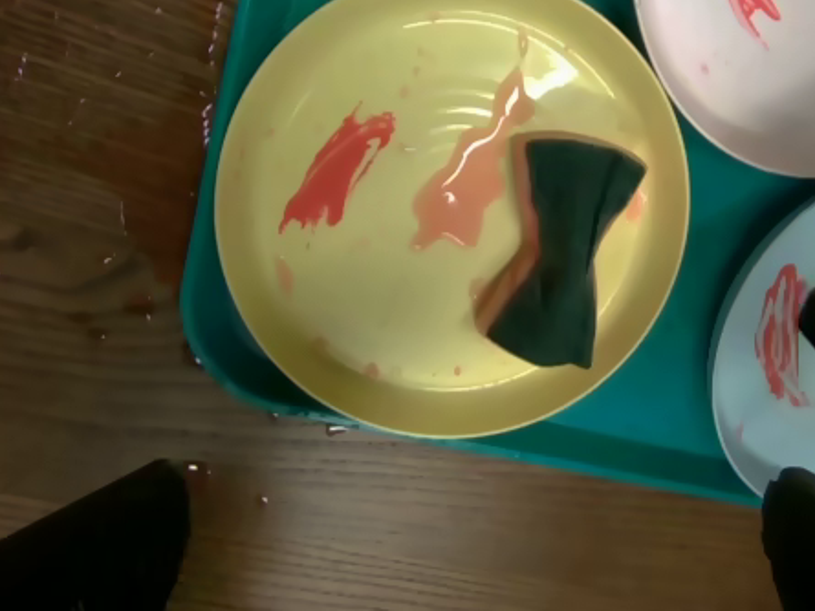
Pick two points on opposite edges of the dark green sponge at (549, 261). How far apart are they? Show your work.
True span ≈ 9.0 cm
Endpoints: (522, 359), (584, 139)
Apparent span = √((584 − 522)² + (359 − 139)²) = 229 px
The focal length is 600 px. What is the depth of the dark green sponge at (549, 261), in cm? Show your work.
Distance from the camera = focal length × true span / apparent span = 600 × 9.0 / 229 = 23.6 cm
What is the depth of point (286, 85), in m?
0.216
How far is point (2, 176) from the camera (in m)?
0.223
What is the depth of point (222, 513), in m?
0.278
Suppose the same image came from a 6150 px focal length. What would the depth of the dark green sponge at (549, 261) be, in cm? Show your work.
Distance from the camera = focal length × true span / apparent span = 6150 × 9.0 / 229 = 241.7 cm
